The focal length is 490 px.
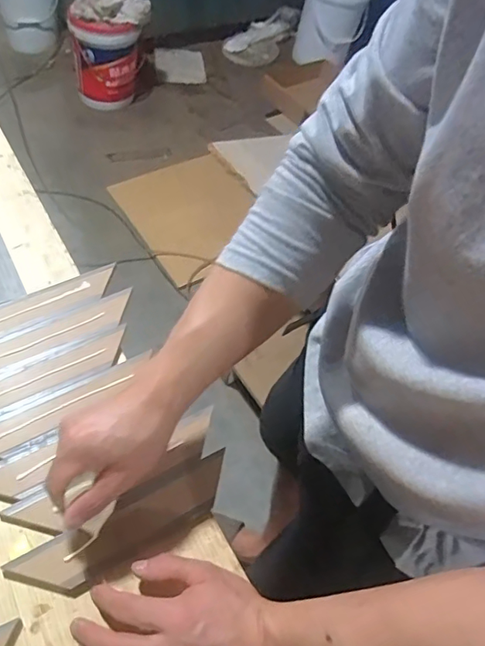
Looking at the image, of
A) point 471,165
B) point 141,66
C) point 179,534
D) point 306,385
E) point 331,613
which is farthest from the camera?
point 141,66

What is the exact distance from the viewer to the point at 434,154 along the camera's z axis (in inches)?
11.29

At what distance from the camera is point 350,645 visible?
0.301 m

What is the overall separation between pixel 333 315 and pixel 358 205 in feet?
0.509

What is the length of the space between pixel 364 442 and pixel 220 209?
66.88 inches

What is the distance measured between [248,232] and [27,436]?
281 millimetres

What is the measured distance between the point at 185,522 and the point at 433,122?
0.354 metres

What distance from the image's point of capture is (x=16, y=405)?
0.454 m

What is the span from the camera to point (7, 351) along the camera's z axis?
491 mm

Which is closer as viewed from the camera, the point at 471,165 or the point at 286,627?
the point at 471,165

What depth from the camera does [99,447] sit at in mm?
351

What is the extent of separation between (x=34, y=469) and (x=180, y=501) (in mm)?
140

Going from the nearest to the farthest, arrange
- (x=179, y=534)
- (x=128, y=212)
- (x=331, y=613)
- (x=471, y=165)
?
(x=471, y=165), (x=331, y=613), (x=179, y=534), (x=128, y=212)

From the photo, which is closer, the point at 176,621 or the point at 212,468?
the point at 176,621

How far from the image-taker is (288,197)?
380 millimetres

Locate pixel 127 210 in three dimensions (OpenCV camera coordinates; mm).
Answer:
(-487, -430, 1960)

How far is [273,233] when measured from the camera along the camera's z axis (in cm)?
38.6

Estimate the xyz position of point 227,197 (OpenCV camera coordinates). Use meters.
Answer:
(-0.097, -0.484, 2.066)

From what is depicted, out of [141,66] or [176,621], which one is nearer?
[176,621]

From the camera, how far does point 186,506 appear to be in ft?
1.428

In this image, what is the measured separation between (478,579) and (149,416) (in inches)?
8.97

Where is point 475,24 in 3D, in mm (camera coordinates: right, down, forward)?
(104, -137, 273)

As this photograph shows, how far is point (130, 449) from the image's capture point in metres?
0.360
